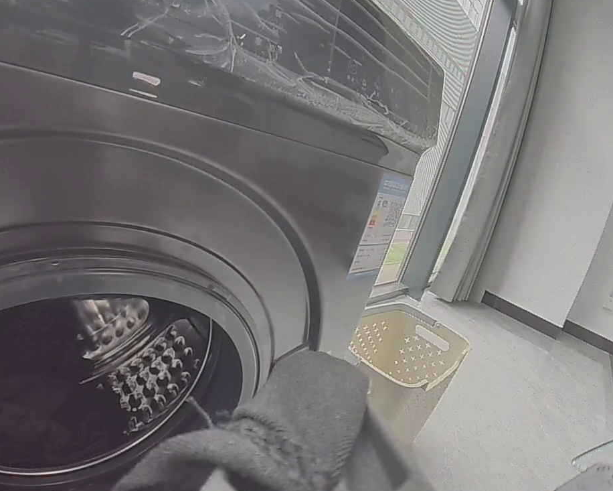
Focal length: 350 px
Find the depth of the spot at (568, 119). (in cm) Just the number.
176.6

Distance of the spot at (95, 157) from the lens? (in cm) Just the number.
14.2

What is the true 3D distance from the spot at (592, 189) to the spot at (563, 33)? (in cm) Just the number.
103.7

